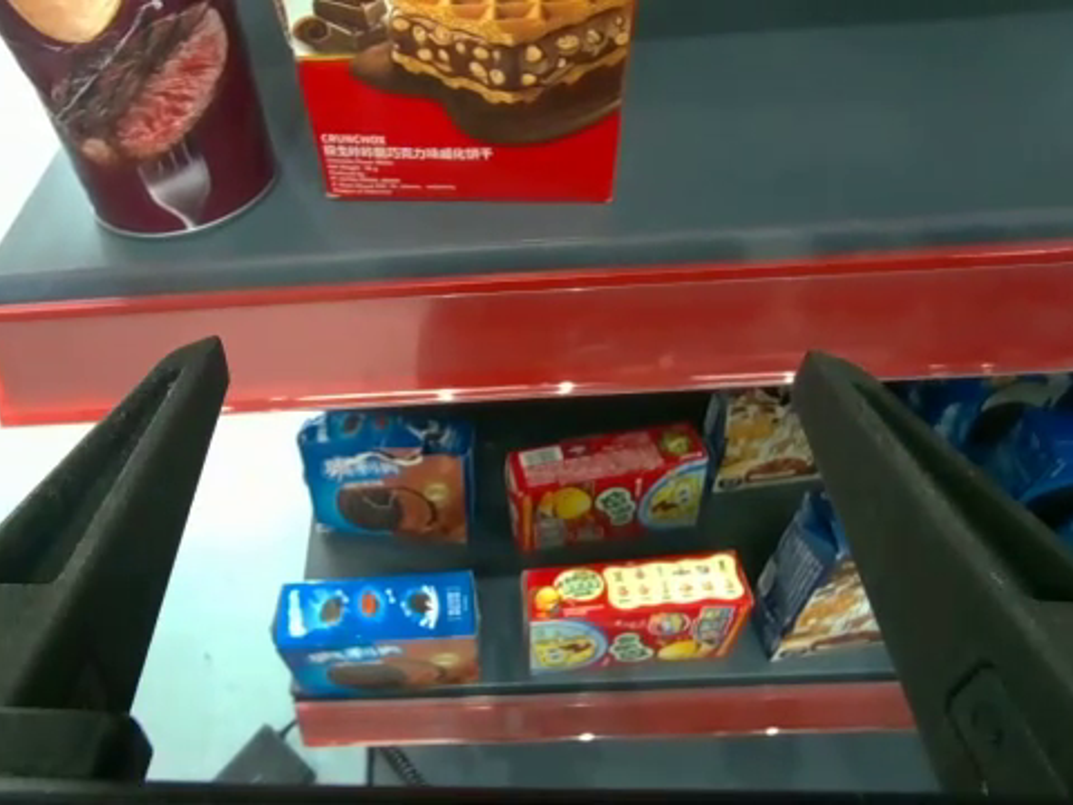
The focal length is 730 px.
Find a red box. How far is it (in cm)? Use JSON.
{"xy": [609, 479], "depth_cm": 51.9}
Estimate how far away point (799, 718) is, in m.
0.514
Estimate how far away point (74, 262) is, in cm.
22.1
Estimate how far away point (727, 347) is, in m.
0.221
